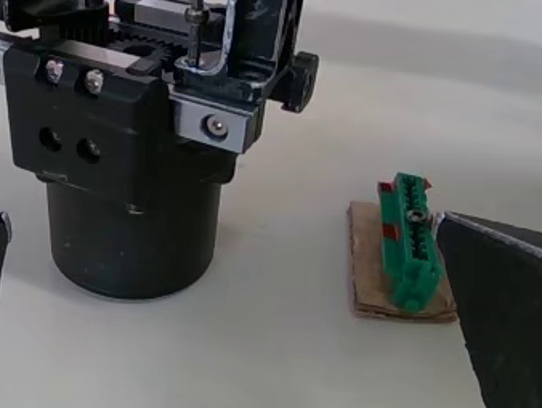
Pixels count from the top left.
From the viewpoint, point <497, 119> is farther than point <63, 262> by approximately five inches.
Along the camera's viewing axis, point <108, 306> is seven inches out.
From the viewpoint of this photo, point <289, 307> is seven inches away.
